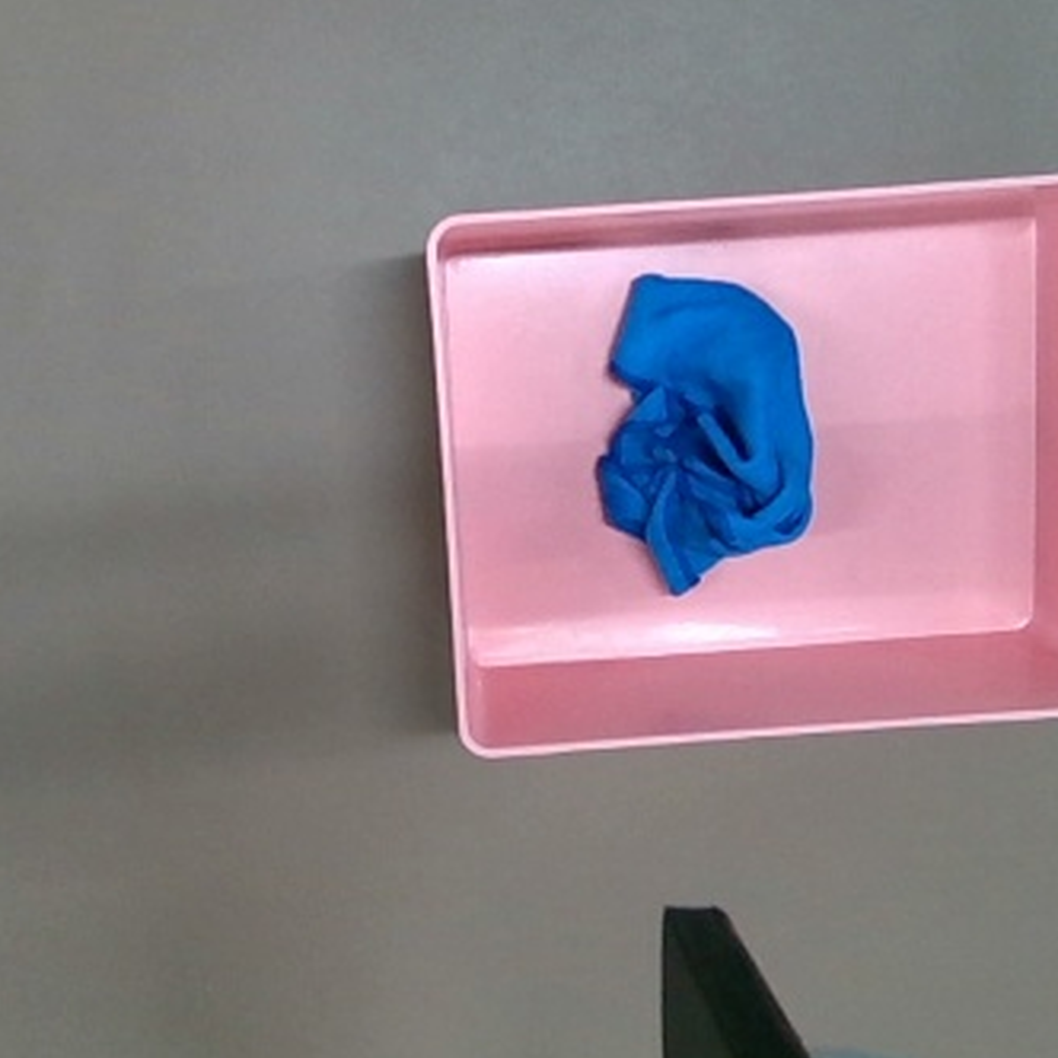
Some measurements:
[request] For someone facing the lens head-on, which arm, left or right, could reach the blue cloth seen at (709, 422) without crossing their body? Format: JSON
[reply] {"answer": "left"}
[request] If the robot turned its wrist camera as little as possible so that the pink bin seen at (807, 689) ended up dead centre, would it turn right or left? Format: JSON
[reply] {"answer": "right"}
